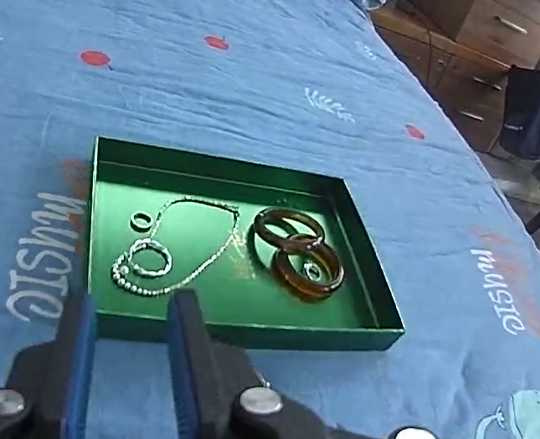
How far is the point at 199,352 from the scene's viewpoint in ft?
0.320

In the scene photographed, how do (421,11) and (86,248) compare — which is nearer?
(86,248)

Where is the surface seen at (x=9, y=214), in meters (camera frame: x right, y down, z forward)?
(-0.237, -0.002, 0.429)

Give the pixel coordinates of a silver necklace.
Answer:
(206, 250)

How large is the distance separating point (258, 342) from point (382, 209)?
0.317m

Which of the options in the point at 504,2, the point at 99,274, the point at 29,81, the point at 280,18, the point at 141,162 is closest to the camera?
the point at 99,274

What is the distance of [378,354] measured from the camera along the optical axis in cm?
49.5

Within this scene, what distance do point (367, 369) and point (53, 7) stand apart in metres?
0.725

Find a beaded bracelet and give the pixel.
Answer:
[149,260]

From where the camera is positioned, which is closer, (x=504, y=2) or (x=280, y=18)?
(x=280, y=18)

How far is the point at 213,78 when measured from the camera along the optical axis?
749 millimetres

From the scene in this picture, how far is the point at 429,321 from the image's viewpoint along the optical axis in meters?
0.560

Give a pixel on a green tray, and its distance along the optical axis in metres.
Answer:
(378, 300), 0.530 metres

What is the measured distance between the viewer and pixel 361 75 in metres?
1.025

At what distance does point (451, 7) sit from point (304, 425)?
205.3cm

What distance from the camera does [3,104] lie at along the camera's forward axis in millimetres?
530

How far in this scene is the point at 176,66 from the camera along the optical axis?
2.430ft

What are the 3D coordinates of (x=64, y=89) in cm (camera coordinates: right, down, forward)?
(-25.6, -16.4, 59.6)

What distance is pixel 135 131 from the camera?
1.935 feet

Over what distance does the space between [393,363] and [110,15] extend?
0.694 m
